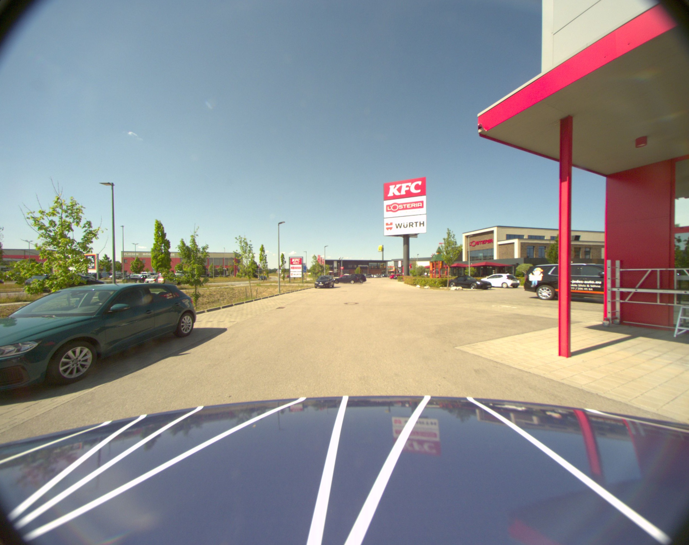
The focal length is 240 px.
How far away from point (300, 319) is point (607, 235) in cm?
941

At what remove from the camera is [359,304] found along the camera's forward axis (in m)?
13.0

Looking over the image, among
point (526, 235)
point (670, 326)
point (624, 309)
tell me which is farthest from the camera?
point (526, 235)

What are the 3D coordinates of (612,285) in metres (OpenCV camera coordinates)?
(6.76, 0.27, 6.14)

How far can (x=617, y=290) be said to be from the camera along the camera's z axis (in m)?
6.34

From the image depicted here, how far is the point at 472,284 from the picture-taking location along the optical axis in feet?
75.2

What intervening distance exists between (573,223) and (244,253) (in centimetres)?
2237

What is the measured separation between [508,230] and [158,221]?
4905 centimetres

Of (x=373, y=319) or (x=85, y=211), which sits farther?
(x=85, y=211)

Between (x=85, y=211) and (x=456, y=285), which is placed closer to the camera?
(x=85, y=211)

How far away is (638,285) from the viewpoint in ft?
19.8

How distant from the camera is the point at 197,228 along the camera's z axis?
52.5 ft

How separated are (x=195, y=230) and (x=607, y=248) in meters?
19.5

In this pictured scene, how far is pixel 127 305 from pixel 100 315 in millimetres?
998

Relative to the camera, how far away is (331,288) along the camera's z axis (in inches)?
1108

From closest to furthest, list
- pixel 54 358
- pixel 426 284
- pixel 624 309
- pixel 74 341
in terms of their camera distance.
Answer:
pixel 54 358, pixel 74 341, pixel 624 309, pixel 426 284

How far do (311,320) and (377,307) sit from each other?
418 cm

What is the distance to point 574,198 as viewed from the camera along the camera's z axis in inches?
158

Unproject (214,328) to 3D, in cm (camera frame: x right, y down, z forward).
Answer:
(-417, 169, 766)

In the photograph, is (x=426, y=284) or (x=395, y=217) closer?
(x=426, y=284)

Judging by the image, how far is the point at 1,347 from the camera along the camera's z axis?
3153mm

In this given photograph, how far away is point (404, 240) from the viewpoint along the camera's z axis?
157 ft

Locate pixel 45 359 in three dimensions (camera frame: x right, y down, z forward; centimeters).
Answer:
(-408, 115, 329)
